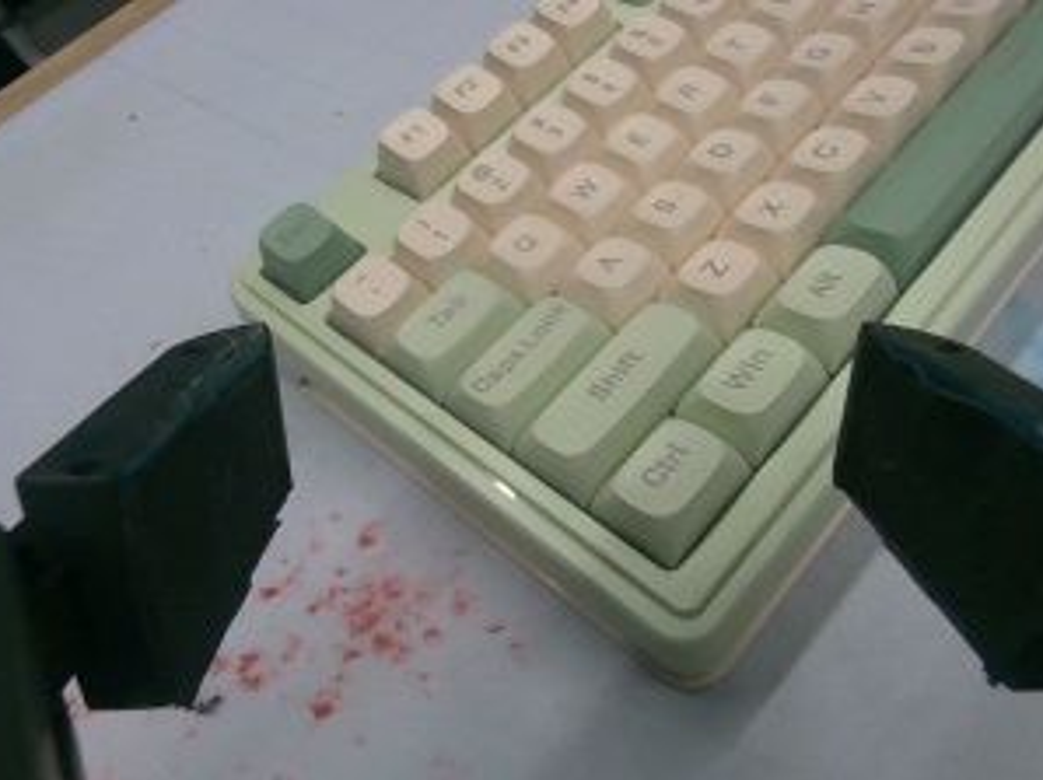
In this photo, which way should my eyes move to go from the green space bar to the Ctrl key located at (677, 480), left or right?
Left.
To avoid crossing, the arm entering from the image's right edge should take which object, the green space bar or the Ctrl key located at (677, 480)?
The green space bar.
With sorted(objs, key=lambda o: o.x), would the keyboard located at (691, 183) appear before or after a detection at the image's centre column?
After.
